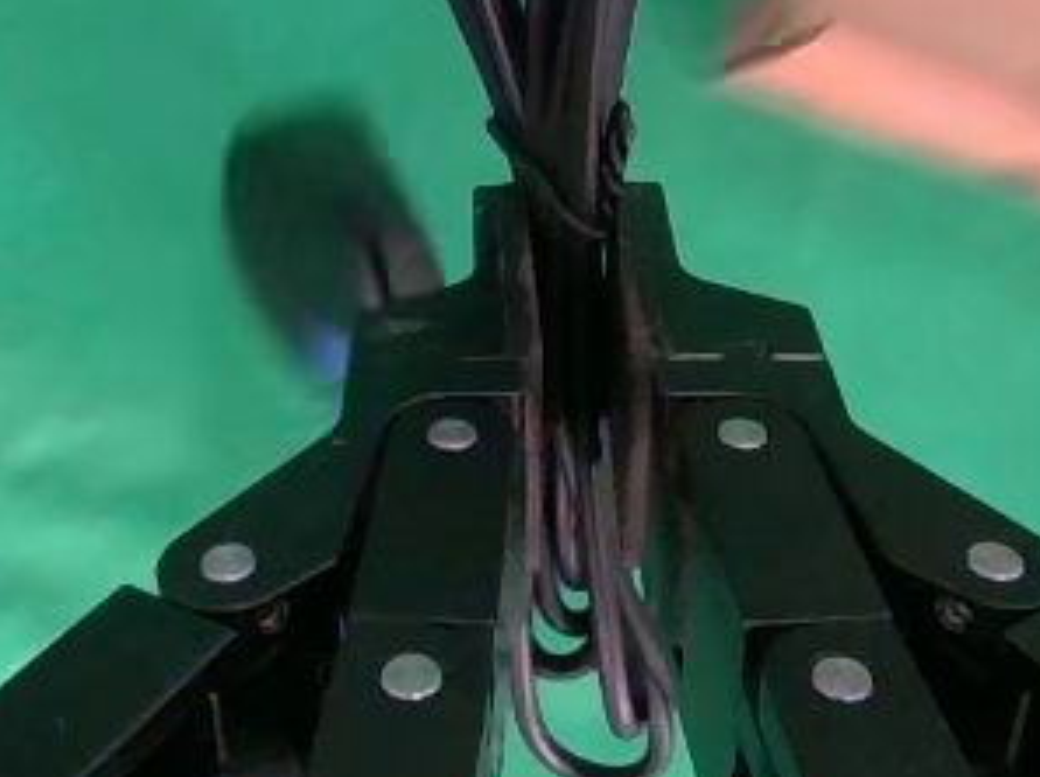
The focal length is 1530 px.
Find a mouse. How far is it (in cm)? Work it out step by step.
Location: (313, 232)
Edges: (232, 272), (407, 192)
Size in pixels = sqrt((407 - 232)**2 + (272 - 192)**2) = 192 px
Physical size ~ 4.6 cm
Distance from the camera = focal length * physical size / size in pixels = 1530 * 4.6 / 192 = 36.7 cm
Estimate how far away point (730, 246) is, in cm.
39.0
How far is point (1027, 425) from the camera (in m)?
0.415
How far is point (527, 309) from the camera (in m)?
0.137
